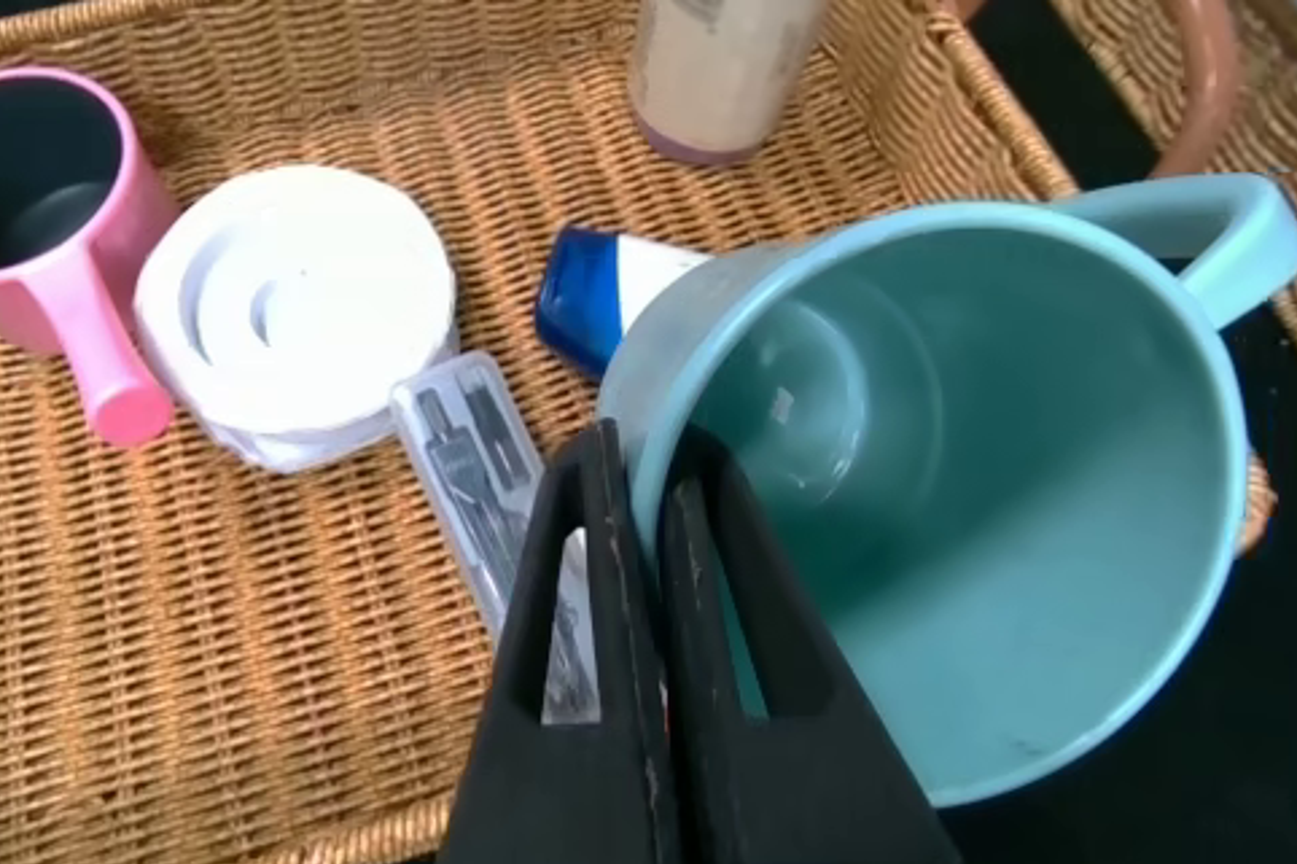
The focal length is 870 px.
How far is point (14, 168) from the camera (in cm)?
31.5
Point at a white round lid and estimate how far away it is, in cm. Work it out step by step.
Location: (300, 297)
Edges: (191, 411), (416, 206)
Size in the image = √((416 − 191)² + (411 − 206)²) = 304 px
True size ≈ 10.1 cm
Depth = focal length × true size / size in the image = 870 × 10.1 / 304 = 28.9 cm
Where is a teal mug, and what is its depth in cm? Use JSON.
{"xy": [983, 485], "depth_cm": 16.1}
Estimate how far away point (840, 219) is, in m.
0.341
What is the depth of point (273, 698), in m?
0.274
